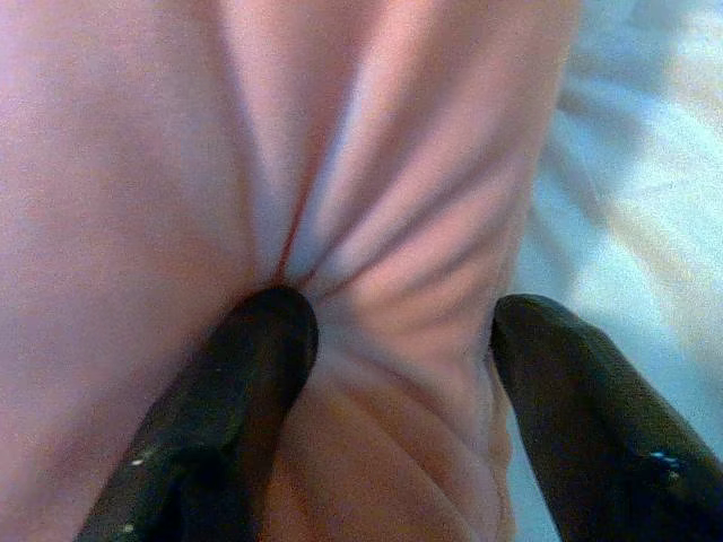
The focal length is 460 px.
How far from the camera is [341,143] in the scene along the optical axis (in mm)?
76

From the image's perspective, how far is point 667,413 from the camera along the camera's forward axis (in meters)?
0.060

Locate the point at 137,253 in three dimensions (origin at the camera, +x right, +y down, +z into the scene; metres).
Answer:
(-0.035, -0.002, 0.070)

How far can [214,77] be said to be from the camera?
0.219ft

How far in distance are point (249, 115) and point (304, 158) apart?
0.037 ft

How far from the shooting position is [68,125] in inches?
2.44

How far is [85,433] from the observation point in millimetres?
68

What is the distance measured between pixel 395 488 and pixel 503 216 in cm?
5.7

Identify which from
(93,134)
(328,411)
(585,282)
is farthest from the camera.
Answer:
(585,282)

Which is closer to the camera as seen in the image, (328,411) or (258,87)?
(258,87)

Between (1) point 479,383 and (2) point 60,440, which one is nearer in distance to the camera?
(2) point 60,440

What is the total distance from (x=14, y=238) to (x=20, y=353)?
0.053ft

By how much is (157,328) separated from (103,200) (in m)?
0.022

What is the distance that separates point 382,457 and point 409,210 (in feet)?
0.159

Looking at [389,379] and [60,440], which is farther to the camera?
[389,379]

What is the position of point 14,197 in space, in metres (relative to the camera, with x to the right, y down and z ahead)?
(-0.047, -0.009, 0.061)

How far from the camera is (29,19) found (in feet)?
0.187

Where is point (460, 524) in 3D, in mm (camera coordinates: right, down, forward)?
(19, 50, 88)

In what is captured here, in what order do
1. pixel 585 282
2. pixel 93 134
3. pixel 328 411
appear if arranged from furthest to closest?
pixel 585 282 > pixel 328 411 > pixel 93 134

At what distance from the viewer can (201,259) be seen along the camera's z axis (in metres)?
0.078

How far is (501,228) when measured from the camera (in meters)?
0.090

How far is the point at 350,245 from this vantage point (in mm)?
86

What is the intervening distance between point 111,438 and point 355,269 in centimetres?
4.9
